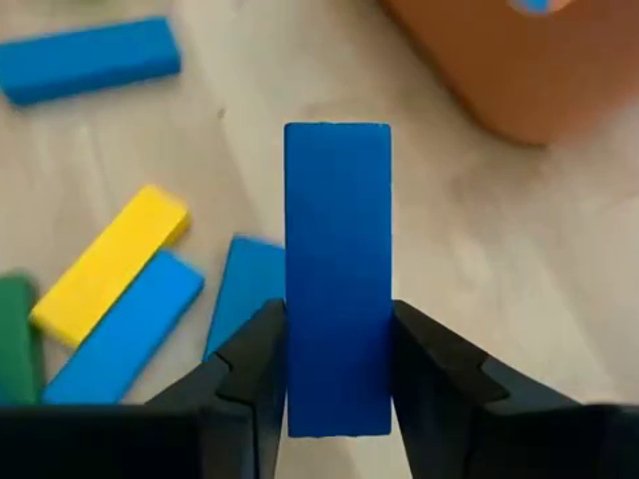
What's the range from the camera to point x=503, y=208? 25.0 cm
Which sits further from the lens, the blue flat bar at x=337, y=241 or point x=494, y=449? The blue flat bar at x=337, y=241
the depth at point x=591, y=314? 23.6 cm
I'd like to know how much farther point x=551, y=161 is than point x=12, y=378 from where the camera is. 11.3 cm
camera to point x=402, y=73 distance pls 27.1 cm
